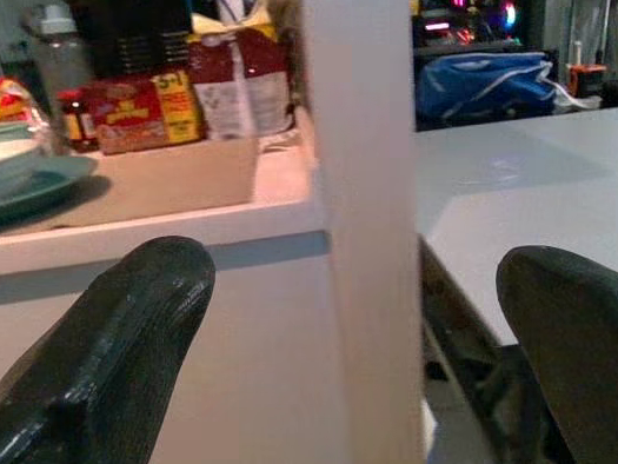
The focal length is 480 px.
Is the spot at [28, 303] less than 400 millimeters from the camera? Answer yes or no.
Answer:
No
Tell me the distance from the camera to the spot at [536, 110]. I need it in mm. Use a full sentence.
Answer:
Along the camera's viewing axis, the spot at [536, 110] is 1026 millimeters out.
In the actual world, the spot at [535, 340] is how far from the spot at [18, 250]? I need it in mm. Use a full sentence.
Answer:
The distance from the spot at [535, 340] to the spot at [18, 250] is 498 millimeters.
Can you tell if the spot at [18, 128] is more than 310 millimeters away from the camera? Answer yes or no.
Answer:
Yes
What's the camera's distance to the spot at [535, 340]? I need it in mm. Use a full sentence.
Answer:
The estimated depth of the spot at [535, 340] from the camera is 91 millimeters.
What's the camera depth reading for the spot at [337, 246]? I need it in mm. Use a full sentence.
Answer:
In this image, the depth of the spot at [337, 246] is roughly 492 millimeters.
